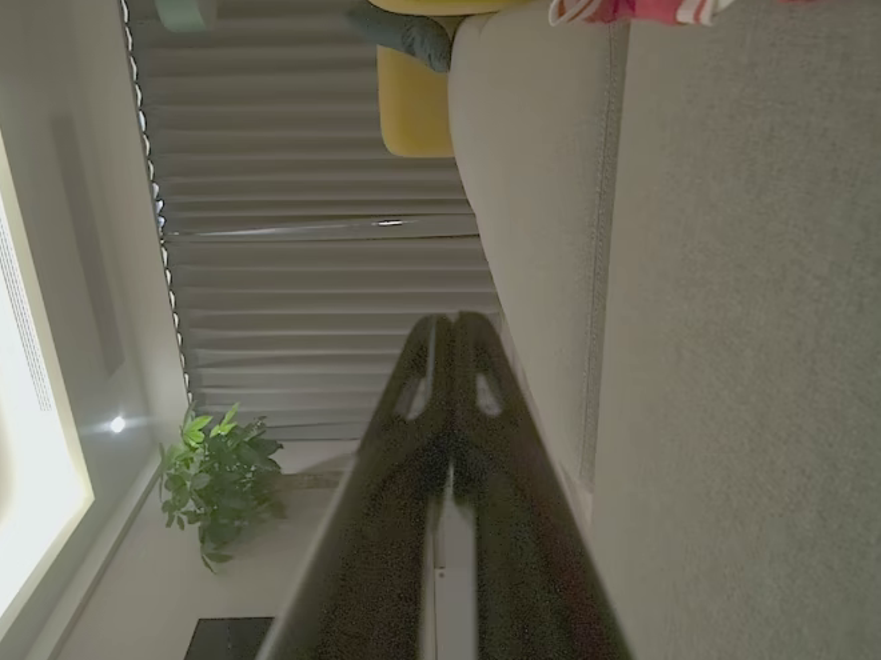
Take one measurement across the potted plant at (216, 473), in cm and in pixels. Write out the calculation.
Actual span ≈ 71.9 cm
Edges: (181, 431), (259, 525)
Span in the image = √((259 - 181)² + (525 - 431)²) = 122 px
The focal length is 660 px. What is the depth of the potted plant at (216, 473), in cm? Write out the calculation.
Depth = focal length · actual span / span in the image = 660 · 71.9 / 122 = 389.0 cm
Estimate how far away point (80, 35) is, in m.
3.481
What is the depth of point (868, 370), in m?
0.173
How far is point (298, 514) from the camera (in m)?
3.758
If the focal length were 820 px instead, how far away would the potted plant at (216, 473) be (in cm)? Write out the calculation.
Depth = focal length · actual span / span in the image = 820 · 71.9 / 122 = 483.3 cm
